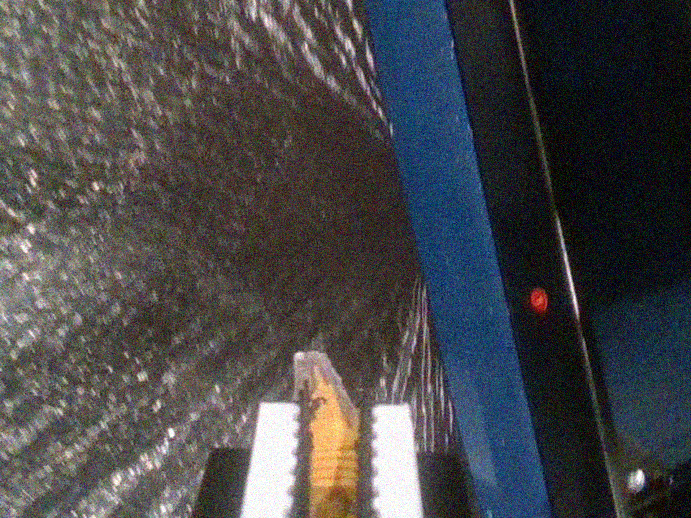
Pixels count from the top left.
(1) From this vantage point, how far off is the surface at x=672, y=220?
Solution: 0.421 m
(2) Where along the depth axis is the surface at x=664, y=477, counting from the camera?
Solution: 0.421 m
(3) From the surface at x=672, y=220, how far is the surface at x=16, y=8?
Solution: 0.330 m
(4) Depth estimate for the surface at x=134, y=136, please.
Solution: 0.269 m
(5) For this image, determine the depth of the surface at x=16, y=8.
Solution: 0.251 m
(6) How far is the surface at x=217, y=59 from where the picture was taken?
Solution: 0.287 m
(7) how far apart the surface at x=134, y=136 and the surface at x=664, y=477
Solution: 0.323 m
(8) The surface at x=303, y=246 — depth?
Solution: 0.301 m
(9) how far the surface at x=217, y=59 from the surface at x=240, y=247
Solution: 0.069 m
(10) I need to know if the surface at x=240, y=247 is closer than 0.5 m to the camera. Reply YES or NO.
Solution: YES
